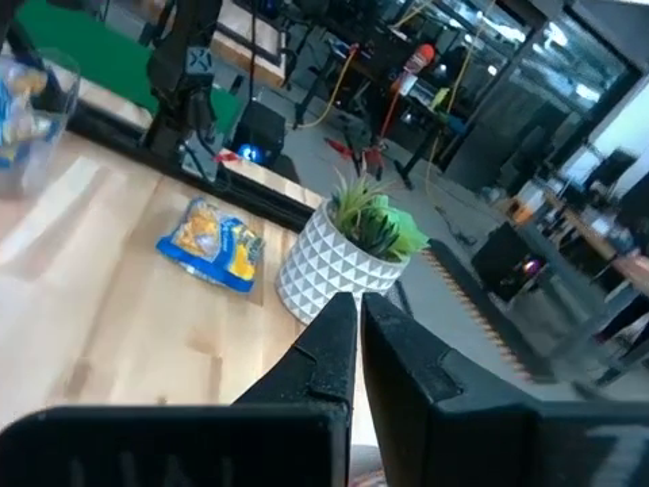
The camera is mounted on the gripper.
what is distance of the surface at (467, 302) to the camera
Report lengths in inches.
about 127.3 in

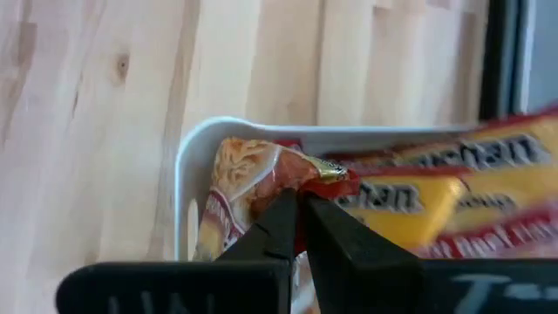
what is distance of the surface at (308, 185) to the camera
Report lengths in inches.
about 4.1 in

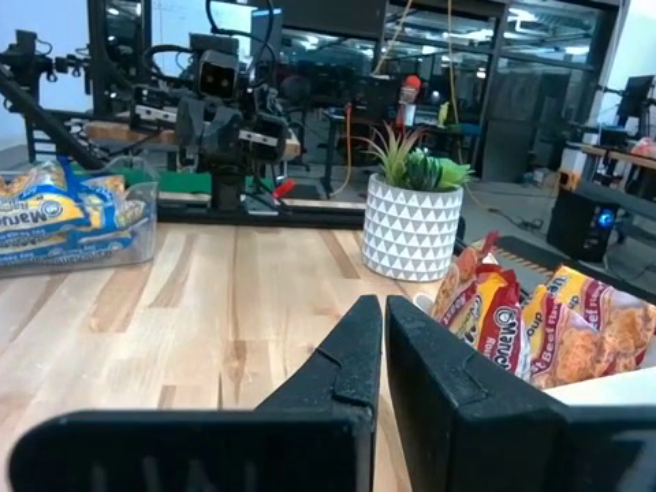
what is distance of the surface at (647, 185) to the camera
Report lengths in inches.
about 133.1 in

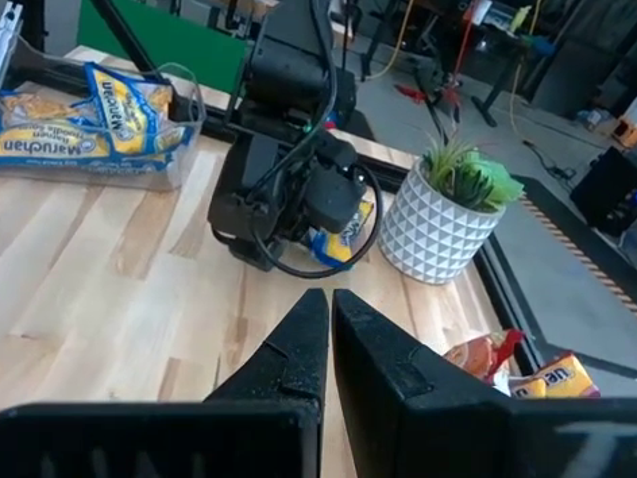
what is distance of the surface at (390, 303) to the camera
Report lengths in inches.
about 21.6 in

